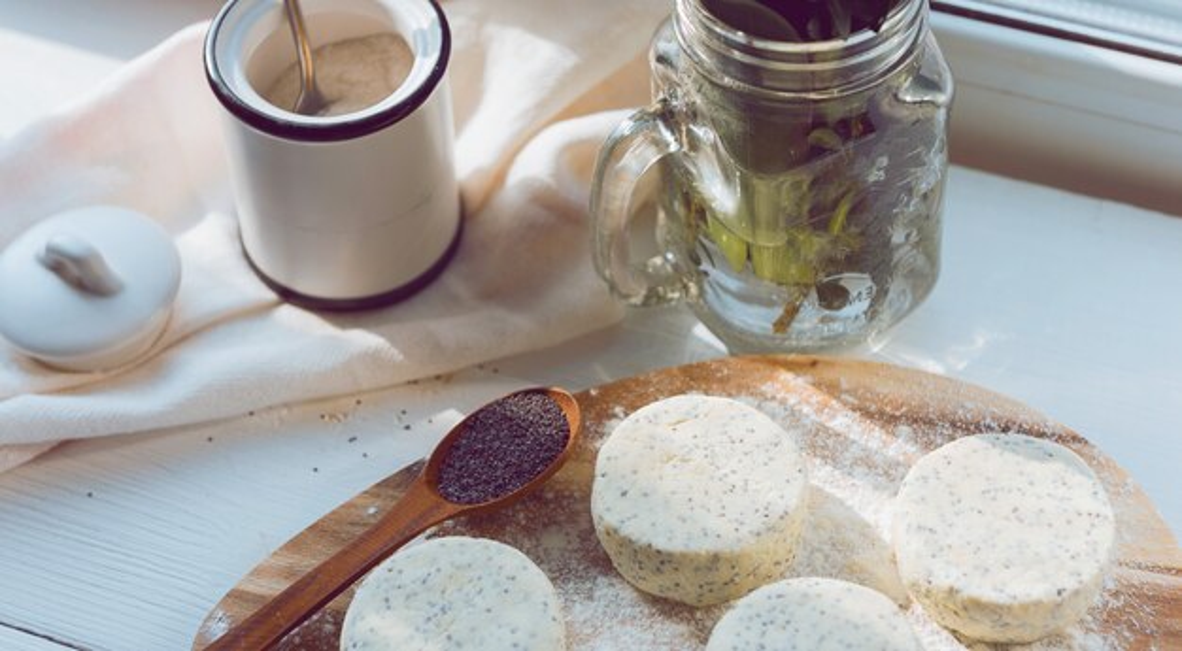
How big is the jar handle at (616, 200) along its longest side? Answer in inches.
~2.3 inches
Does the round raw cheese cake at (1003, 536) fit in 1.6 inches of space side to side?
no
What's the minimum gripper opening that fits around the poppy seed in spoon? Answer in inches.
~1.0 inches
